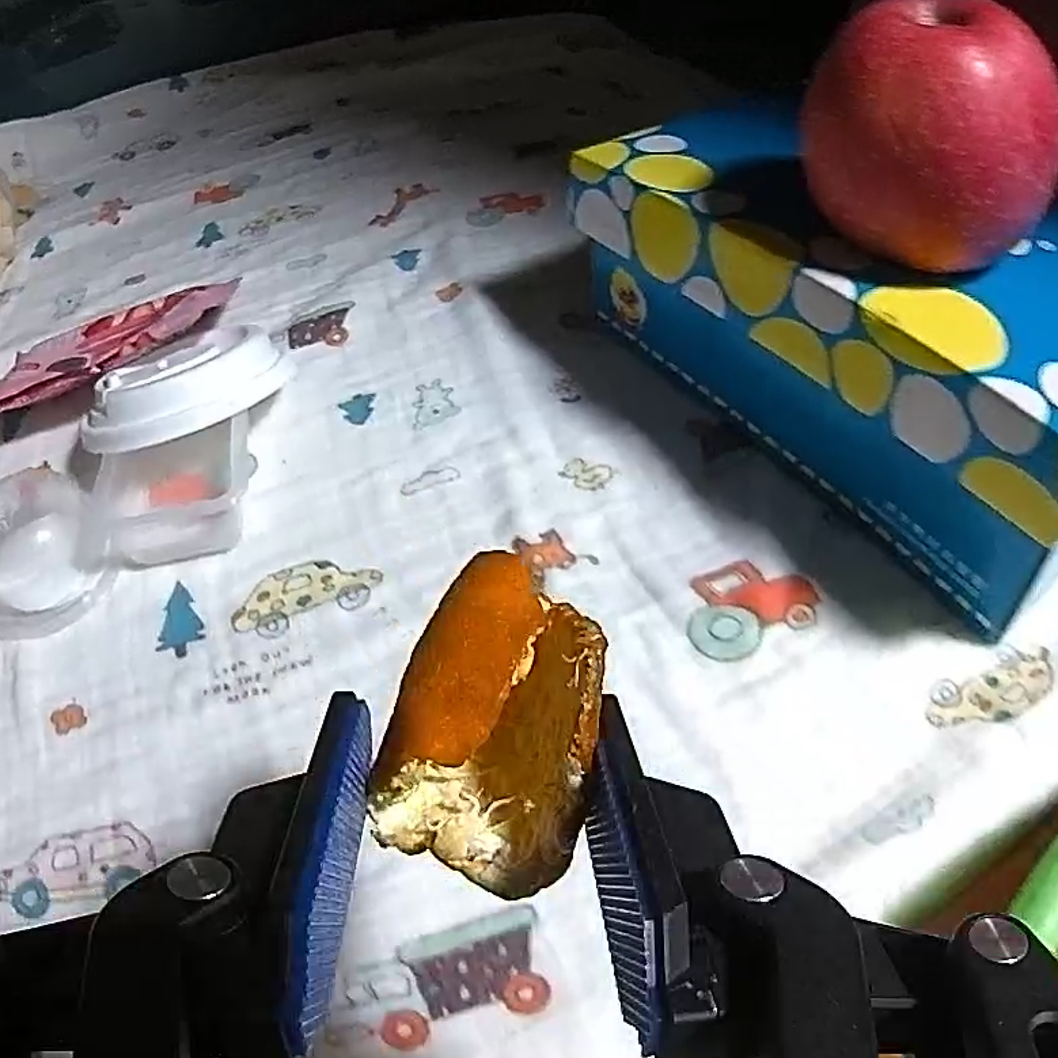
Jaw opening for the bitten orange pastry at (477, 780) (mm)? 27 mm
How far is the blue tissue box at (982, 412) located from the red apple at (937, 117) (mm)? 78 mm
